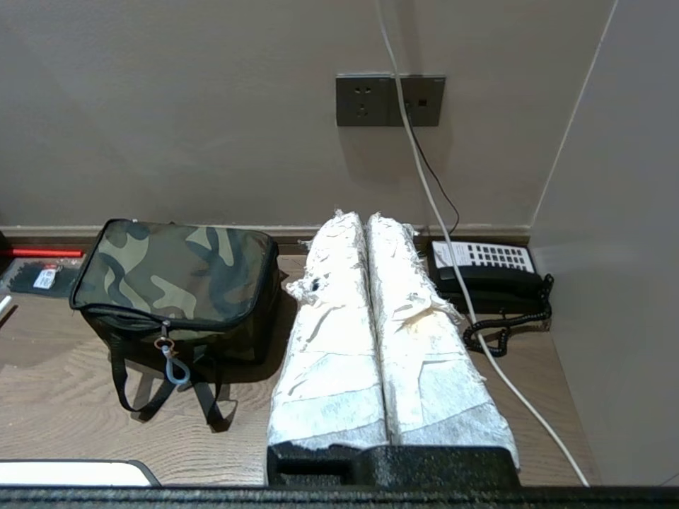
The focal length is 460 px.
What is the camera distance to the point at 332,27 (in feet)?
2.22

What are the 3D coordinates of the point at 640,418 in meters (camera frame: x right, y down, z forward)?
(0.391, 0.213, 0.602)

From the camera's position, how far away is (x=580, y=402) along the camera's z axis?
75.8cm

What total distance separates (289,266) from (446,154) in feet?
1.31

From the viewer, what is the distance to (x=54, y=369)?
0.83m

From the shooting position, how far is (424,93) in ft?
2.46

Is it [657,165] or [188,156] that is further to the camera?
[188,156]

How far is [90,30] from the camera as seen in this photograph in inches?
26.67

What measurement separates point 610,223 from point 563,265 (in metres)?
0.16

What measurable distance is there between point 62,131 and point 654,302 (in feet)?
3.16

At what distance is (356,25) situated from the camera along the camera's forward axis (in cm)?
67.4

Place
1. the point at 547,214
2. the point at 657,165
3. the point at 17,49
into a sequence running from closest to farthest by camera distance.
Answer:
the point at 657,165, the point at 17,49, the point at 547,214

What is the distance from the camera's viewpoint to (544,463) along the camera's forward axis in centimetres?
70.9

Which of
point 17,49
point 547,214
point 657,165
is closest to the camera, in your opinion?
point 657,165

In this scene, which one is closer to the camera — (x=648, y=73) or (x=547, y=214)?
(x=648, y=73)

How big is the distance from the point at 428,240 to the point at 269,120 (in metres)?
0.41

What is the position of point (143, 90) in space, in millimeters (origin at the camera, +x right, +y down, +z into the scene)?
(-328, -273, 752)

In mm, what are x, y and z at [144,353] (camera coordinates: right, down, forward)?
(-338, 171, 781)

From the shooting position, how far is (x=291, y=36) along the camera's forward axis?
0.69 m

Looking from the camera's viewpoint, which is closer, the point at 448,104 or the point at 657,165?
the point at 657,165

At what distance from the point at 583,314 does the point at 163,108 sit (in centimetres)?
77.8

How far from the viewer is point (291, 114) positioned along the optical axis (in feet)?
2.57

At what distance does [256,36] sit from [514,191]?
553 mm
